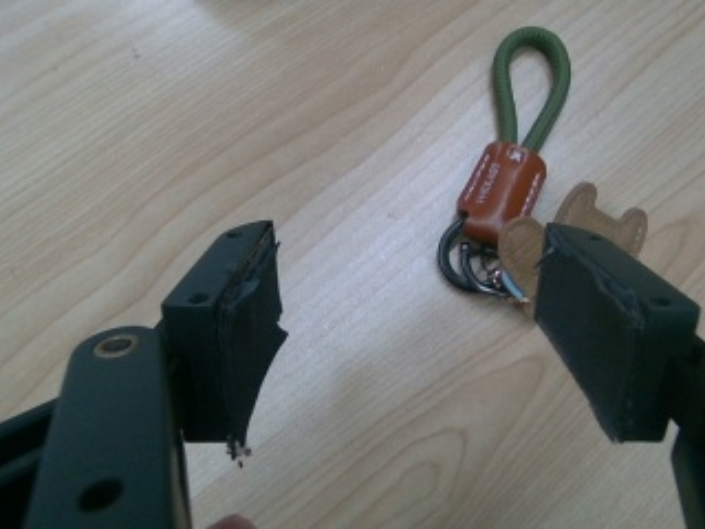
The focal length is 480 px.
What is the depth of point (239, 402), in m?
0.084
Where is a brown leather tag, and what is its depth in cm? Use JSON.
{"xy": [507, 181], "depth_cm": 17.4}
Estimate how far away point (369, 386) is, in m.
0.165
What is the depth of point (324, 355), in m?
0.169
